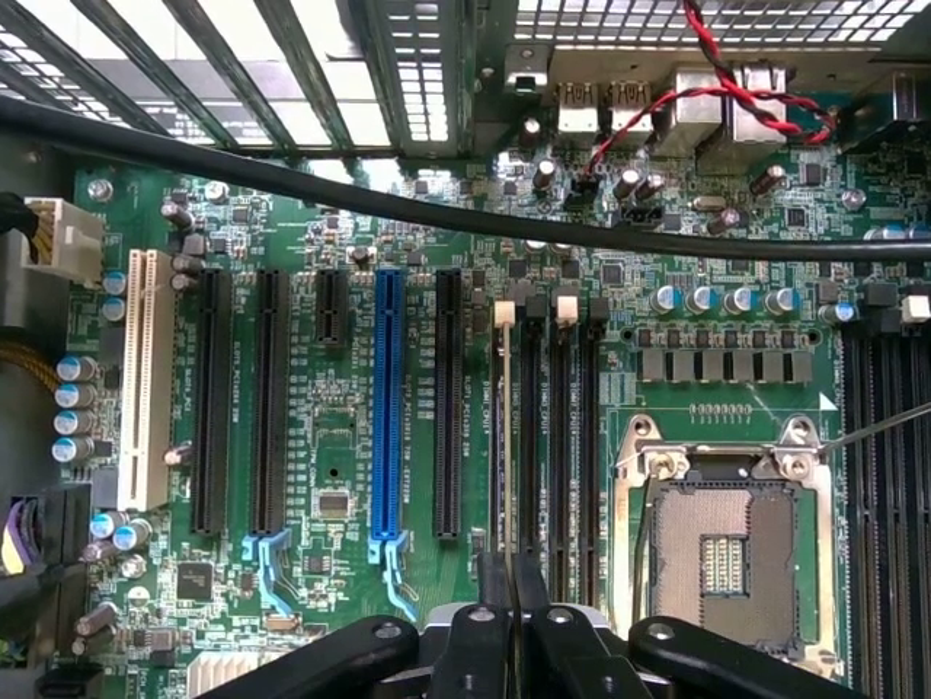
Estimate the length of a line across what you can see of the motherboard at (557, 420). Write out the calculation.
Actual span: about 26.7 cm
Edges: (67, 431), (841, 414)
Span in the image = sqrt((841 - 67)^2 + (431 - 414)^2) = 774 px
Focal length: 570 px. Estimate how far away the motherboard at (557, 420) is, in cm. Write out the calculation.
Depth = focal length * actual span / span in the image = 570 * 26.7 / 774 = 19.7 cm
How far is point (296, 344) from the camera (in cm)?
20.2
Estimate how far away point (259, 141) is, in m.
0.198
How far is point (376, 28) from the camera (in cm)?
13.2
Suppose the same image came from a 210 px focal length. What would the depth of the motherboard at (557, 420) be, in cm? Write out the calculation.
Depth = focal length * actual span / span in the image = 210 * 26.7 / 774 = 7.2 cm
